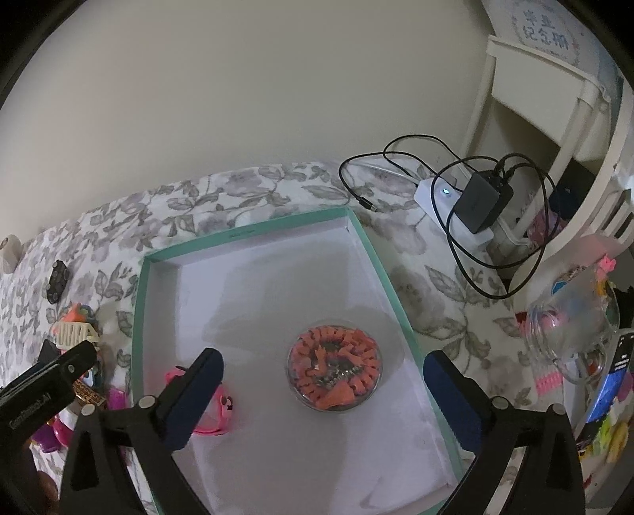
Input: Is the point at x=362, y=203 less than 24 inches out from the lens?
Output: yes
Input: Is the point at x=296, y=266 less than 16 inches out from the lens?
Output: yes
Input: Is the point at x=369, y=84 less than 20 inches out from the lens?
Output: yes
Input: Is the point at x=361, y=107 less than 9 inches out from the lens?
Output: no
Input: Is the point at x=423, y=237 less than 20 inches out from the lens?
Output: yes
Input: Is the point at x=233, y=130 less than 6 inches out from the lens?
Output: no
